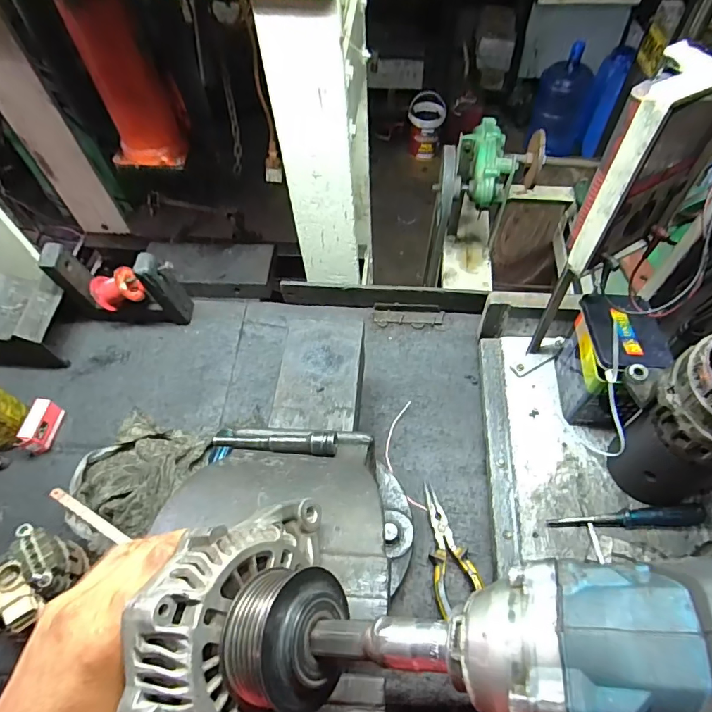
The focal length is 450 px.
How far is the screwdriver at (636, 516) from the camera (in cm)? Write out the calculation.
Edges: (548, 527), (706, 514)
Physical size across the view: about 20.4 cm
Apparent size = sqrt((706 - 548)^2 + (527 - 514)^2) = 159 px
Depth = focal length * physical size / apparent size = 450 * 20.4 / 159 = 57.7 cm
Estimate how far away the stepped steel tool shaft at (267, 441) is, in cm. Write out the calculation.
Edges: (212, 440), (337, 445)
Physical size across the view: about 12.6 cm
Apparent size = sqrt((337 - 212)^2 + (445 - 440)^2) = 125 px
Depth = focal length * physical size / apparent size = 450 * 12.6 / 125 = 45.4 cm
